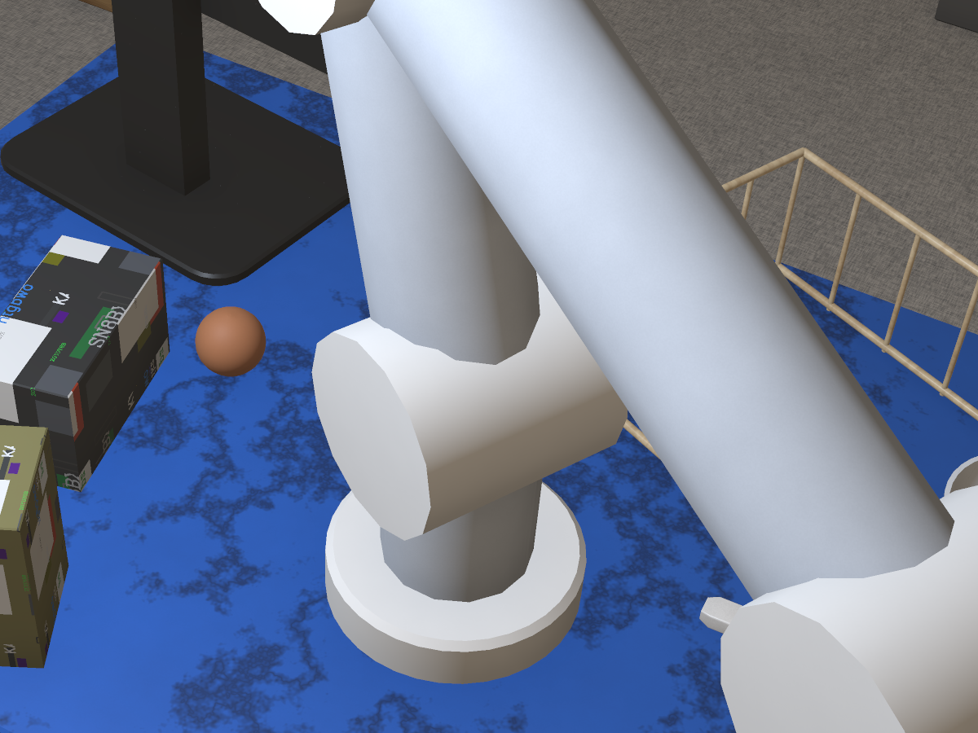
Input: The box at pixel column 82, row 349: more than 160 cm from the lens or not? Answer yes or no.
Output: No
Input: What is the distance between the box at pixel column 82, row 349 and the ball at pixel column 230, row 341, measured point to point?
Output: 10.2 cm
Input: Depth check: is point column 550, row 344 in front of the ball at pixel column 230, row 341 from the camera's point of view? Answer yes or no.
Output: Yes
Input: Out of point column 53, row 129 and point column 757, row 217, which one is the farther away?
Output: Point column 757, row 217
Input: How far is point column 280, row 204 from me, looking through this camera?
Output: 119.2 cm
